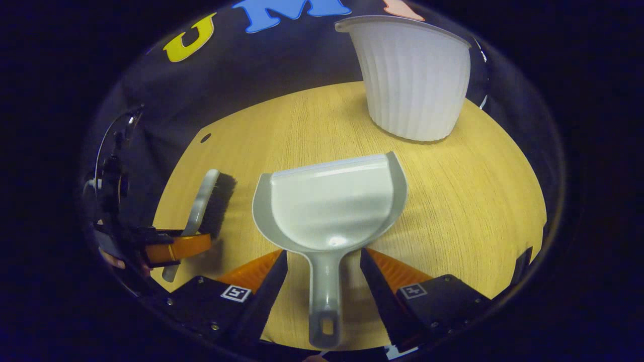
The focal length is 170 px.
Looking at this photo, is the surface at 365,95 or the surface at 351,171 farther from where the picture was taken?
surface at 365,95
Looking at this photo, is the surface at 425,251 or the surface at 268,80 farther from where the picture was taken?
surface at 268,80
Looking at this photo, is the surface at 414,143 or the surface at 431,93 farther from where the picture was taken?
surface at 414,143
